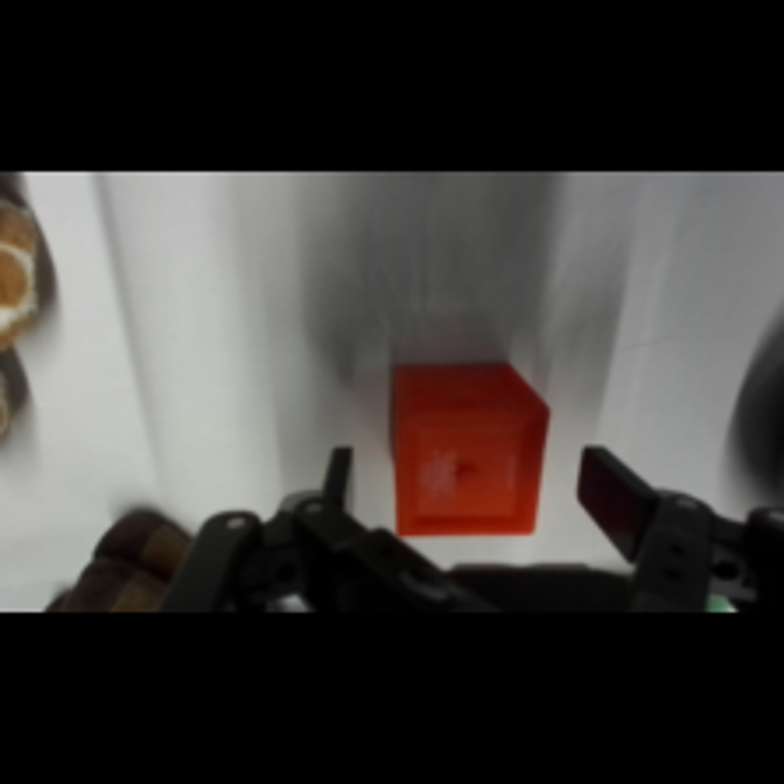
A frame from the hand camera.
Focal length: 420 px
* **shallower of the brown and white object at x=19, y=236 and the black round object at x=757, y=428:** brown and white object
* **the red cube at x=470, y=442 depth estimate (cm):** 15.3
